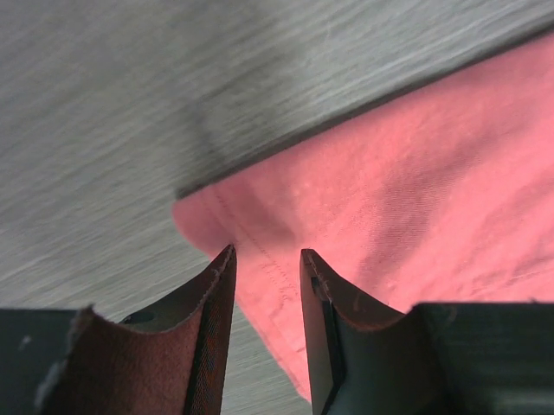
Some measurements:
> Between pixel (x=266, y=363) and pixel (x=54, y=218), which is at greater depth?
pixel (x=266, y=363)
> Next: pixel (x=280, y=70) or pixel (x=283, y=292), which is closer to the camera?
pixel (x=280, y=70)
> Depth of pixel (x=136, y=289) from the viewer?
about 177 mm
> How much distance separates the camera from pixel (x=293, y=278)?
about 175 mm
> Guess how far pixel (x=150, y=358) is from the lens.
about 48 mm
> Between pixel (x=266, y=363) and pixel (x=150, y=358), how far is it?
about 188 mm
